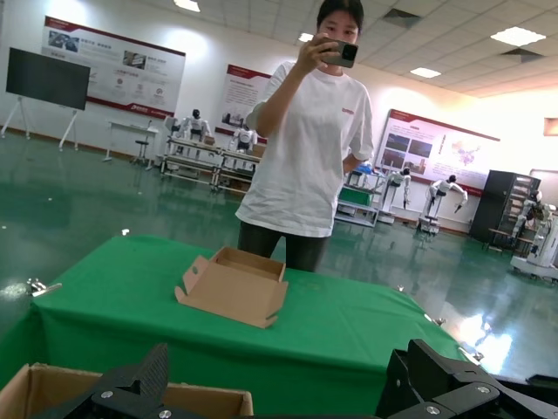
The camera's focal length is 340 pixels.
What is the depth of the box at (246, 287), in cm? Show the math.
Real size ≈ 29.5 cm
Edge pixels: (188, 270), (283, 299)
Size in pixels = sqrt((283 - 188)^2 + (299 - 270)^2) = 99 px
Depth = focal length * real size / size in pixels = 340 * 29.5 / 99 = 101.3 cm
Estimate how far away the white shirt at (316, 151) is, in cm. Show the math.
Real size ≈ 66.7 cm
Edge pixels: (276, 230), (354, 80)
Size in pixels = sqrt((354 - 276)^2 + (230 - 80)^2) = 169 px
Depth = focal length * real size / size in pixels = 340 * 66.7 / 169 = 134.2 cm
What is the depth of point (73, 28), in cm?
778.1
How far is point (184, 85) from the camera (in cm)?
820.3
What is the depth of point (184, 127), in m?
7.73
